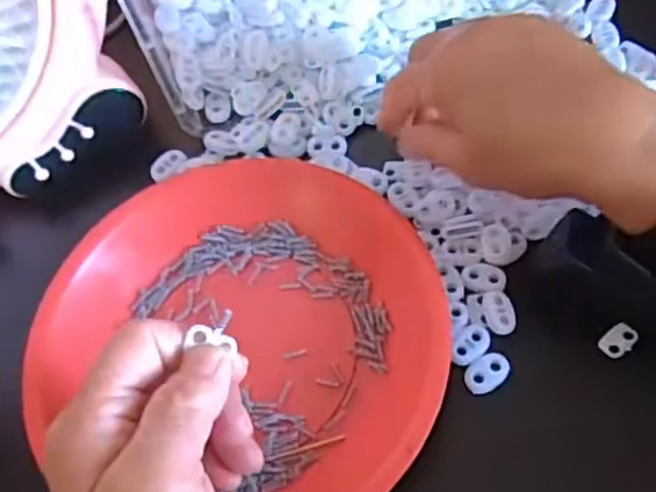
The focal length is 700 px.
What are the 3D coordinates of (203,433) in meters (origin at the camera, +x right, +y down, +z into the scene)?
(-0.040, 0.061, 0.232)

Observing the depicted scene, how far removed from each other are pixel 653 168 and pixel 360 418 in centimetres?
16.8

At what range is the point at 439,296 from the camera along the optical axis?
32.9cm

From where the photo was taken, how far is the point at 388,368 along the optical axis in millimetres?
335

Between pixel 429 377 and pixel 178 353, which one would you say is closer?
pixel 178 353

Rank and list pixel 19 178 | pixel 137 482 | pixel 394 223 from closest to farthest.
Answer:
pixel 137 482, pixel 394 223, pixel 19 178

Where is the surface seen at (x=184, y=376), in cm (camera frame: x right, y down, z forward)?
(-4.9, 4.5, 24.4)

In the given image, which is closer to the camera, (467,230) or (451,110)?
(451,110)

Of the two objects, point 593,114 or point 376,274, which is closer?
point 593,114

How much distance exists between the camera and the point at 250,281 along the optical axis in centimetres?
37.1

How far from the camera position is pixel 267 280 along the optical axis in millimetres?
371

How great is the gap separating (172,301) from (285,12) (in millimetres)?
178

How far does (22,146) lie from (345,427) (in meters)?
0.23

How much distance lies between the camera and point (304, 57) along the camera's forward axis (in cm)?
41.1

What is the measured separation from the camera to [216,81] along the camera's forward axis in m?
0.41

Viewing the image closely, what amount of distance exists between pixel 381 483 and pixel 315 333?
0.289ft

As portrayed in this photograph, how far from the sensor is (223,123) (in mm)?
419

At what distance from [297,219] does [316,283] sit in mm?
38

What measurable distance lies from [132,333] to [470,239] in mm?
186

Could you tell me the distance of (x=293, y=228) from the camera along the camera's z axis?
1.244ft

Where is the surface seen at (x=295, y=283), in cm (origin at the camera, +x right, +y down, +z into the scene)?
(-1.7, 2.0, 36.8)

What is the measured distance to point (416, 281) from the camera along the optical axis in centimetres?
33.7

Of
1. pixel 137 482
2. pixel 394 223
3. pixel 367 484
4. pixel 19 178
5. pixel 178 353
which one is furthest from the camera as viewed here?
pixel 19 178
